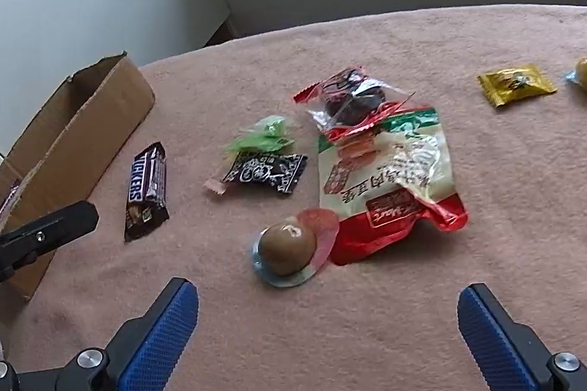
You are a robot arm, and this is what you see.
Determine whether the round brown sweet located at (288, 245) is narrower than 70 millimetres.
yep

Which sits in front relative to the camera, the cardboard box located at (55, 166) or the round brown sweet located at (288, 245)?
the round brown sweet

